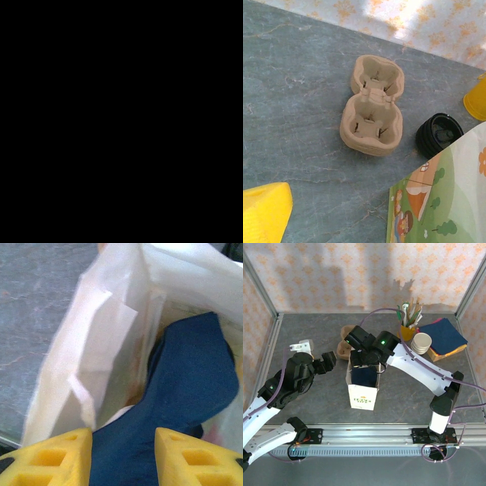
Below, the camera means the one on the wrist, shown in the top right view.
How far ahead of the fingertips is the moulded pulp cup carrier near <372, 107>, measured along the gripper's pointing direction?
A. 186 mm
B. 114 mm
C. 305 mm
C.

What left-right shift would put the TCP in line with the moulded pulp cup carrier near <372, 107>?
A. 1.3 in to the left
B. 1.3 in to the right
A.

